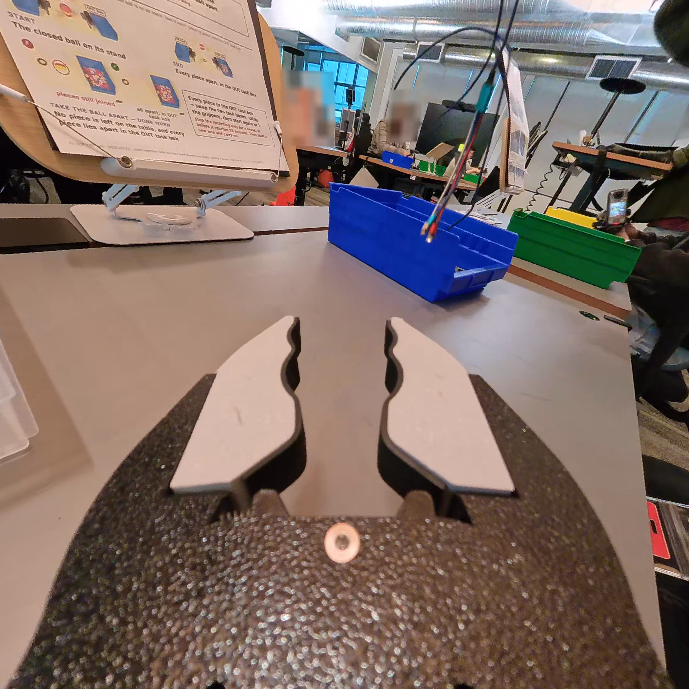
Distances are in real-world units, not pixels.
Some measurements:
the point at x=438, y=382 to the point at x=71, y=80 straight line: 42cm.
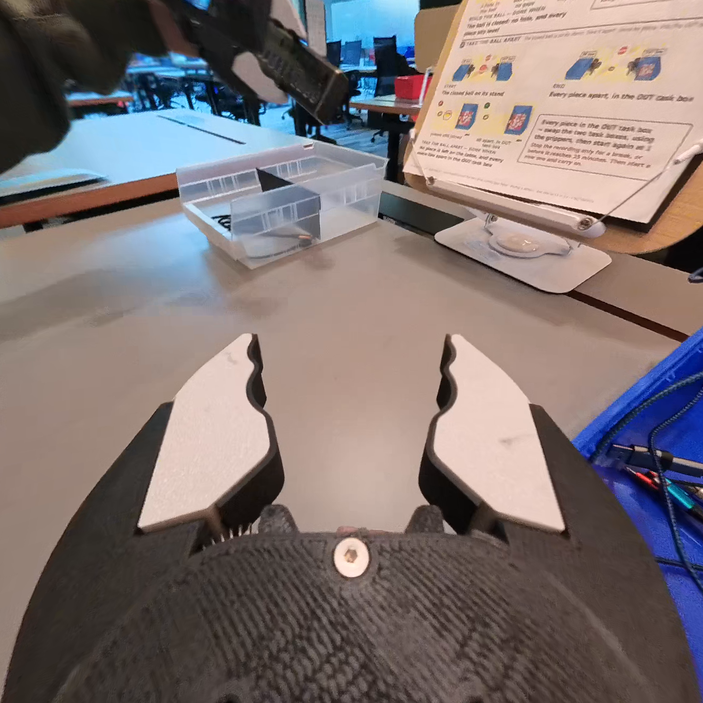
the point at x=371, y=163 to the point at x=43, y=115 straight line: 39cm.
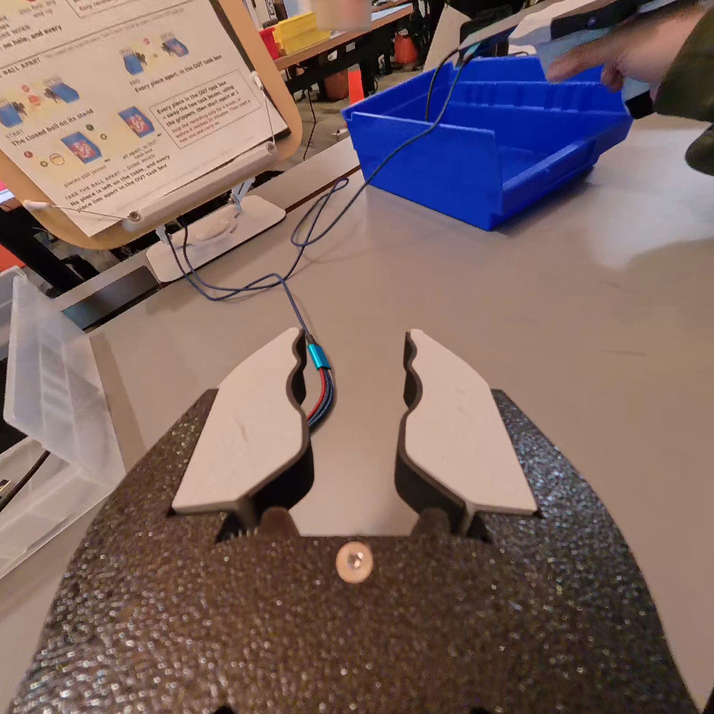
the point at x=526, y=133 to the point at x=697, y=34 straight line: 23cm.
